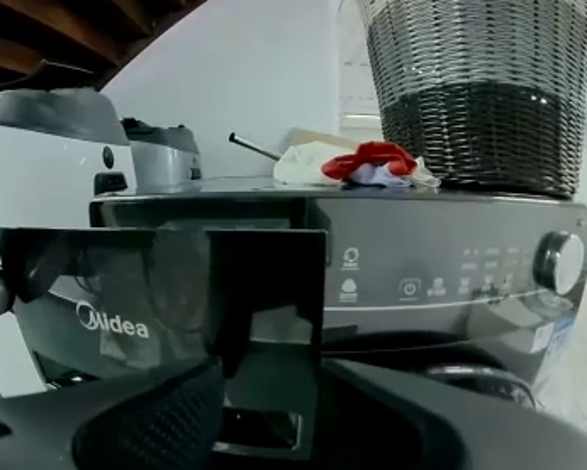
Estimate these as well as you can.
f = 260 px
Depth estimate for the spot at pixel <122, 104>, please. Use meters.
1.373m
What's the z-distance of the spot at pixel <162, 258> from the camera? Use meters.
0.103m
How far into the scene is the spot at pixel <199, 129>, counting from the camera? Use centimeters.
150.8cm
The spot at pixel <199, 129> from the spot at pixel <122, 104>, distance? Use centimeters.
57.1cm
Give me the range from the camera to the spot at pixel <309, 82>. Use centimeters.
152.2cm
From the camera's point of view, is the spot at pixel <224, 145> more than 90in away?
No
